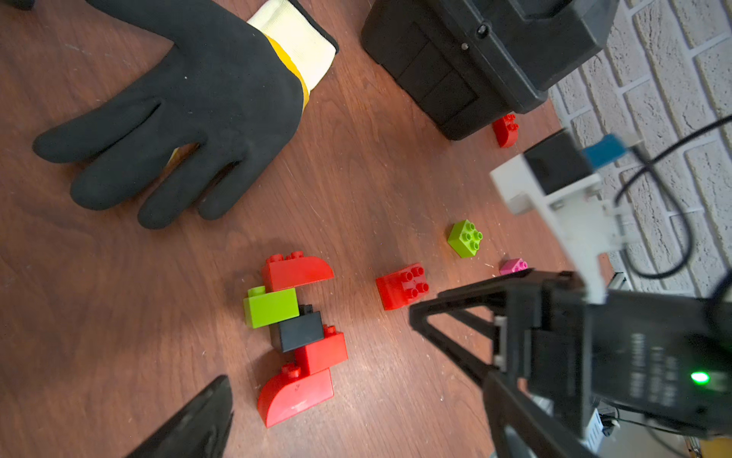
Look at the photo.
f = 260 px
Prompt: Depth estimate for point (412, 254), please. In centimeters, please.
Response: Approximately 29.1 cm.

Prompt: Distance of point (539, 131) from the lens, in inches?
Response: About 21.3 in from the camera.

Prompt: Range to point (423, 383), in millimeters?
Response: Around 264 mm.

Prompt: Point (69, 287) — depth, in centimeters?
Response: It's roughly 14.9 cm from the lens.

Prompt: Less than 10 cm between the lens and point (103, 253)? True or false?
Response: False

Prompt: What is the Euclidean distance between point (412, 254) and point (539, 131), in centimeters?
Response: Just about 46.4 cm.

